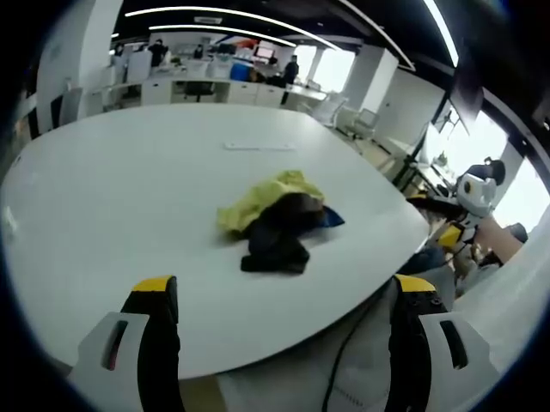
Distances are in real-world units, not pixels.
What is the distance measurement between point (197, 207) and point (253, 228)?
0.14 meters

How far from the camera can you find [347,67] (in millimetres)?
4853

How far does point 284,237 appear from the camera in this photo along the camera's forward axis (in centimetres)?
34.3

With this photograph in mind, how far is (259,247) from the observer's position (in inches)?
11.74

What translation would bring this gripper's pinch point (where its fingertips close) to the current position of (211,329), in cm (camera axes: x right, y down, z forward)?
(-10.3, 14.0, 8.1)

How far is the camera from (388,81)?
3.36m

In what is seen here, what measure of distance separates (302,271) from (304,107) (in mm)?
2358

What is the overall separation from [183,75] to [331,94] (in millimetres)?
2042

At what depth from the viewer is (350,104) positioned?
12.890ft

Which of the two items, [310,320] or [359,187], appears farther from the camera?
[359,187]

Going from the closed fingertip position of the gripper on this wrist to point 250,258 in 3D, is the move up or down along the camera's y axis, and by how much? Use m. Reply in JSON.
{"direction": "down", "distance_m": 0.051}

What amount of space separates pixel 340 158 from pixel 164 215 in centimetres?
74.5

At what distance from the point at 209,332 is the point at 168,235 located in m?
0.19

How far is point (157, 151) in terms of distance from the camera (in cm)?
46.8

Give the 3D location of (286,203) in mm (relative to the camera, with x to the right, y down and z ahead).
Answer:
(8, 6, 369)

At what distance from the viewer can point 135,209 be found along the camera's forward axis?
0.30 metres

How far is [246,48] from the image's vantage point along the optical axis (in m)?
6.12

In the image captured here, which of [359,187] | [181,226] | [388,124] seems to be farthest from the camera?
[388,124]

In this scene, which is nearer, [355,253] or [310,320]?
[310,320]

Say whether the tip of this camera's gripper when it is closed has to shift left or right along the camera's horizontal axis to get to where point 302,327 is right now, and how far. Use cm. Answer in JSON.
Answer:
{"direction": "right", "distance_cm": 3.6}

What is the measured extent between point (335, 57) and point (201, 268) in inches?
303.52

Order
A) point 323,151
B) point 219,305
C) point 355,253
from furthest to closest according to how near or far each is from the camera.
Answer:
point 323,151
point 355,253
point 219,305

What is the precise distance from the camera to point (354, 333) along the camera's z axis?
0.25m

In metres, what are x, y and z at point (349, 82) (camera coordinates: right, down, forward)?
(1.722, -3.056, 3.777)

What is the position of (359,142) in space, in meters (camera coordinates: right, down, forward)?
(2.020, -1.546, 4.329)

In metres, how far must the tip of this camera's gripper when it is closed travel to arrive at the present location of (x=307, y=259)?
0.24

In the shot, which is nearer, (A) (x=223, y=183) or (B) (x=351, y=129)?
(A) (x=223, y=183)
